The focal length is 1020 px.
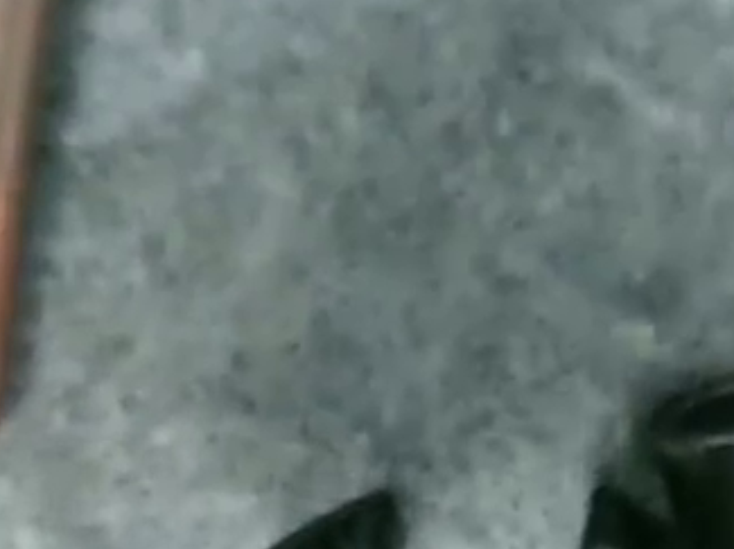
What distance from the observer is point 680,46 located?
9.9 cm

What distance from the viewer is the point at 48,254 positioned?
105mm

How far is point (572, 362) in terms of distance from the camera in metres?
0.11

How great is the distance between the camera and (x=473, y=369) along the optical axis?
107 millimetres

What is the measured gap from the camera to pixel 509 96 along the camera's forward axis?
3.97 inches

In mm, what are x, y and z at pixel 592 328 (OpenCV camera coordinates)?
(24, 6, 106)

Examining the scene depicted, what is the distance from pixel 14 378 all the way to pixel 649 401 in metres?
0.07

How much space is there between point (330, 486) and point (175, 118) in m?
0.04

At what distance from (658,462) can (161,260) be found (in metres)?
0.06

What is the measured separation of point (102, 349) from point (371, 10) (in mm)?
43

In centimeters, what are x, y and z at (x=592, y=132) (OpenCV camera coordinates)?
(2.3, -1.4, 10.1)

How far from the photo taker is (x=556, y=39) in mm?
100

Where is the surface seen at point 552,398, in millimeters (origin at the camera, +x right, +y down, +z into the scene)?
(20, 13, 107)

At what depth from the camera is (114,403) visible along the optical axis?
0.11 metres

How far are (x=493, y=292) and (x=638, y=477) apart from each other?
0.03 m

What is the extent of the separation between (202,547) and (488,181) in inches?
1.97

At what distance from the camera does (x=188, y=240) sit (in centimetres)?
10.4

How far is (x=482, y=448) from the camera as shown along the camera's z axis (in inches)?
4.28
